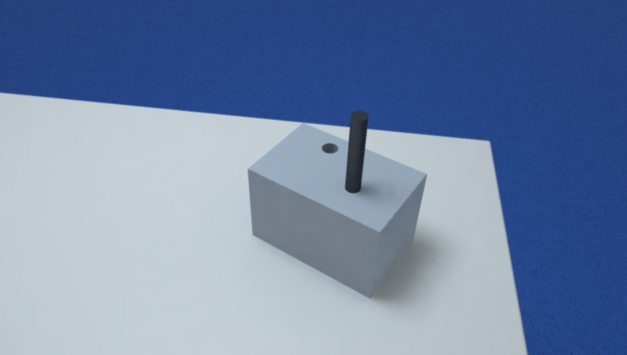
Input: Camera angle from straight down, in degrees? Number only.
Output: 49
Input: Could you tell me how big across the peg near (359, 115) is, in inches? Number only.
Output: 0.5
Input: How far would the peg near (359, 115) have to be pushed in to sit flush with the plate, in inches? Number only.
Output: 2.7
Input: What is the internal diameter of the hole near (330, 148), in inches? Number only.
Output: 0.6
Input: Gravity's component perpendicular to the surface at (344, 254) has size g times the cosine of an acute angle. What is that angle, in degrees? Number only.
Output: 90
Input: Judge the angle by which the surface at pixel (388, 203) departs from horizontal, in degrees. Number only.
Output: 0
